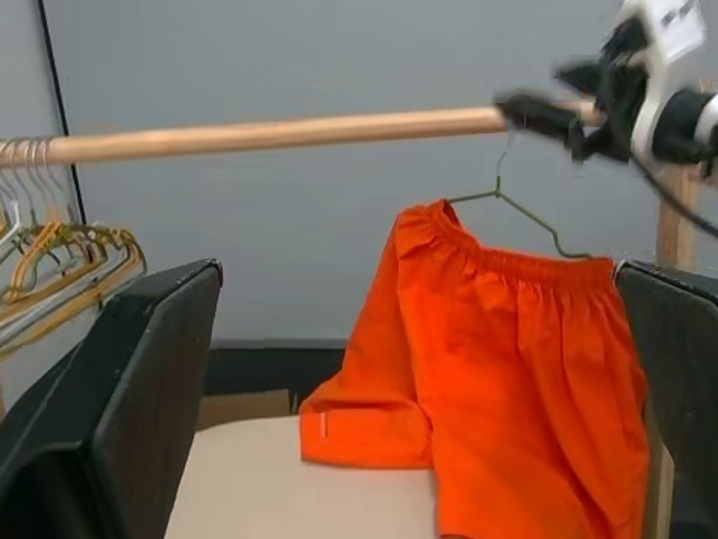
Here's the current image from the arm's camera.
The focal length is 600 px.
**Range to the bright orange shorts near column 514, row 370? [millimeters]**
I'd say 597 millimeters.

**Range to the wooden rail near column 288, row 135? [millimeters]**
I'd say 614 millimeters.

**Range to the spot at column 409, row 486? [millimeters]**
I'd say 542 millimeters.

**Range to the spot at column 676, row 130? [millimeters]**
I'd say 355 millimeters.

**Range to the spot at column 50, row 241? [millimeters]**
I'd say 594 millimeters.

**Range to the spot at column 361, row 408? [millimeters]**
I'd say 657 millimeters.

